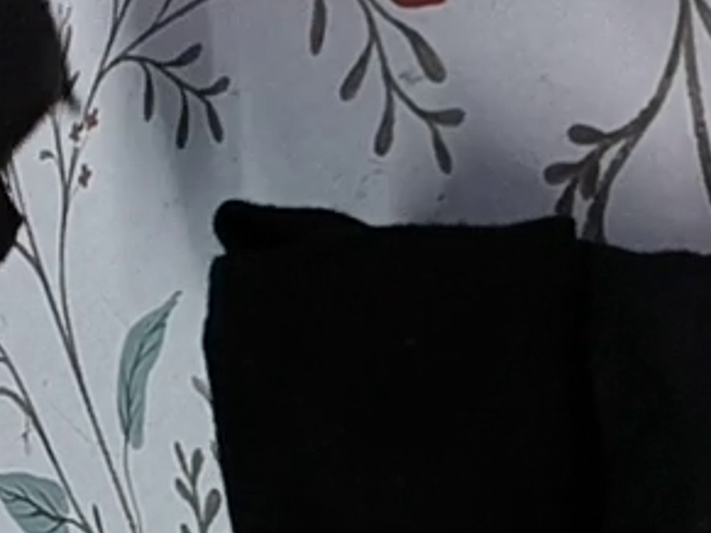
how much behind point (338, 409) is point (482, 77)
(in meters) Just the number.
0.03
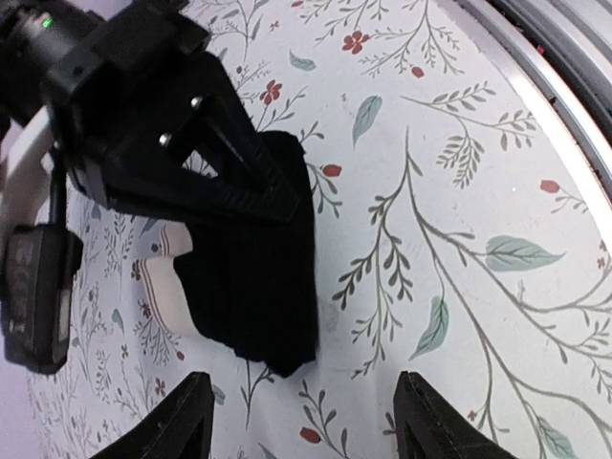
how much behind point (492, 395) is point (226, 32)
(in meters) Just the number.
0.15
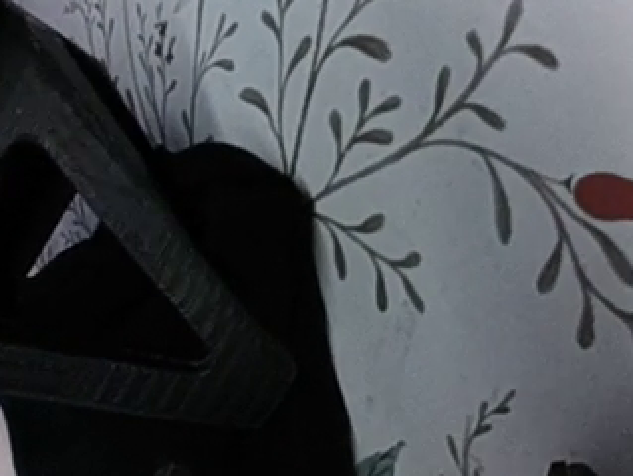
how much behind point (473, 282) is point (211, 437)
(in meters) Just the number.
0.04
